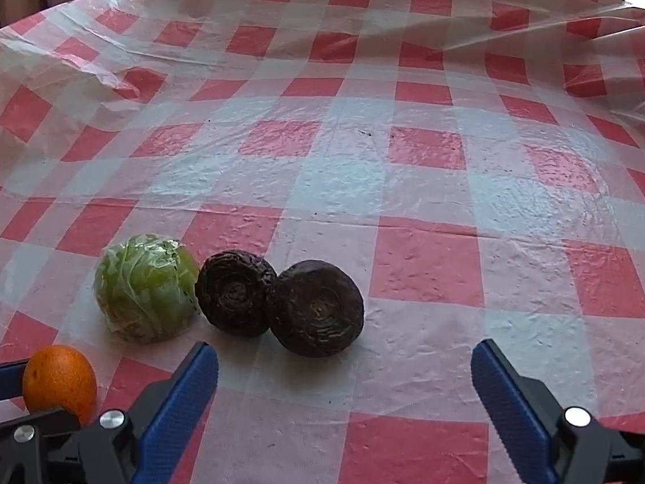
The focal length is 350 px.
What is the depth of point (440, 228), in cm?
19.5
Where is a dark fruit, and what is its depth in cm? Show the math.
Pixel: (313, 305)
Opposite edges: (315, 260), (315, 357)
Span in the image = 357 - 260 = 97 px
Actual span ~ 3.8 cm
Distance from the camera = focal length * actual span / span in the image = 350 * 3.8 / 97 = 13.7 cm
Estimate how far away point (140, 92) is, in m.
0.350
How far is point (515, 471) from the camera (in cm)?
10.7
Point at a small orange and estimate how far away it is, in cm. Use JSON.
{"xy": [59, 377], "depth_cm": 10.5}
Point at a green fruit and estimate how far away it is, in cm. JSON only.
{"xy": [145, 279], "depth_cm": 14.0}
